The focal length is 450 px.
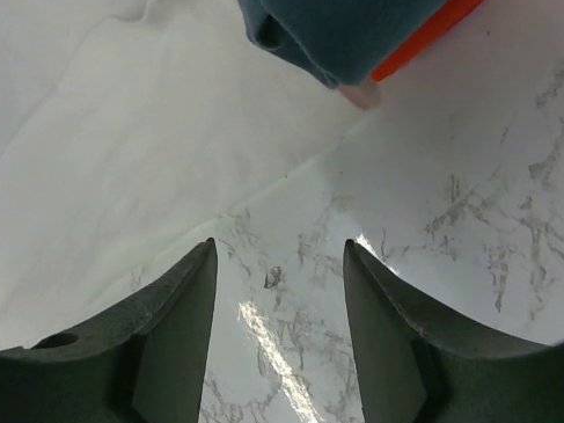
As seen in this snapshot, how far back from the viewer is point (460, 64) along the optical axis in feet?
0.537

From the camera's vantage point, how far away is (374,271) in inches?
4.57

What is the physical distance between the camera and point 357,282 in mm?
125

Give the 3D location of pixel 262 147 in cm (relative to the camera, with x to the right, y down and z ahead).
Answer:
(-0.9, -3.0, 21.0)

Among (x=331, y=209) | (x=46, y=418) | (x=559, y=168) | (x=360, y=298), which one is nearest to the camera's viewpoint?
(x=46, y=418)

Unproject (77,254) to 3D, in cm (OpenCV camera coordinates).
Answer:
(-12.9, 2.7, 28.5)

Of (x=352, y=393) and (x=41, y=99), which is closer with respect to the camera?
(x=352, y=393)

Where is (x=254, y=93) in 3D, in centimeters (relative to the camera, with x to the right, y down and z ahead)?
(-1.3, -5.5, 20.7)

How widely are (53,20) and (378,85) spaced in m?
0.204

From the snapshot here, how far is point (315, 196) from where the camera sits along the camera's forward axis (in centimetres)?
20.1

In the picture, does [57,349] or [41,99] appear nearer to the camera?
[57,349]

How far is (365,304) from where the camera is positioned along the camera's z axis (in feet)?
0.370

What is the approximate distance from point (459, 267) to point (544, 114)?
6.4cm

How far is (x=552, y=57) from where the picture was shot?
0.150 metres

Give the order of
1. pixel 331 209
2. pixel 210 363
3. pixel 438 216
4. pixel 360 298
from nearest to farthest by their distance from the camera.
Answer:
pixel 360 298 → pixel 438 216 → pixel 331 209 → pixel 210 363

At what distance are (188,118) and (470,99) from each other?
133mm

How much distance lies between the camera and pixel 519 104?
6.18 inches

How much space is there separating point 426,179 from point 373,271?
75 mm

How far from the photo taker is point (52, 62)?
270 mm

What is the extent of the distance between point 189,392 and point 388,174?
115 millimetres

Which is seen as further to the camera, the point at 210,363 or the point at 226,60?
the point at 210,363

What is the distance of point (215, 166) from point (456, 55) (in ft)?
0.392

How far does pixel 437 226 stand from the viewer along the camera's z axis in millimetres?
178
